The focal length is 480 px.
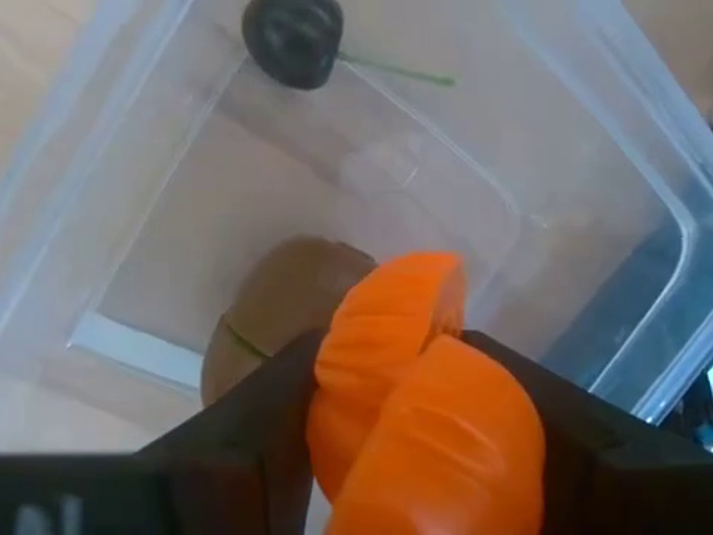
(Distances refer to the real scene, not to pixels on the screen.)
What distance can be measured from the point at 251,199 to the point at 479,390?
103 millimetres

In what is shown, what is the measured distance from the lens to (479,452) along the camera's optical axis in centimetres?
6.1

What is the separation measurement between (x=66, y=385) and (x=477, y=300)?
14.8 centimetres

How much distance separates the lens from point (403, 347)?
7.4 centimetres

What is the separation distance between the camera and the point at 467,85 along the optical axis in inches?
6.27

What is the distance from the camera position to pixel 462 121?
0.163m

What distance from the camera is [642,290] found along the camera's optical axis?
21.6 cm

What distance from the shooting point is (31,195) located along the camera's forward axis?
12.9cm

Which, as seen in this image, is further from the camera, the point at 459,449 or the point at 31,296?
the point at 31,296

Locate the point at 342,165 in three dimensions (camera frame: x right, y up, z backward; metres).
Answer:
(-0.005, 0.033, -0.155)

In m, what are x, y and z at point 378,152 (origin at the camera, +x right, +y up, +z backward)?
(0.007, 0.037, -0.157)

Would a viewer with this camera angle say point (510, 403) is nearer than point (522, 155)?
Yes

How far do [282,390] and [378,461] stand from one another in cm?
1.9

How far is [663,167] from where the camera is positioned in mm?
200

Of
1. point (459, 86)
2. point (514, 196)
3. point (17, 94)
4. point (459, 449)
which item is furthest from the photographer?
point (514, 196)

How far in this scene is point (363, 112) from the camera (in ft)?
0.495

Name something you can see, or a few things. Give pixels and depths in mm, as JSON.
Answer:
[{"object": "orange ball", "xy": [424, 388], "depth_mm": 67}, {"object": "dark berry", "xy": [294, 34], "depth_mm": 136}, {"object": "tupperware", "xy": [654, 195], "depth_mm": 206}]
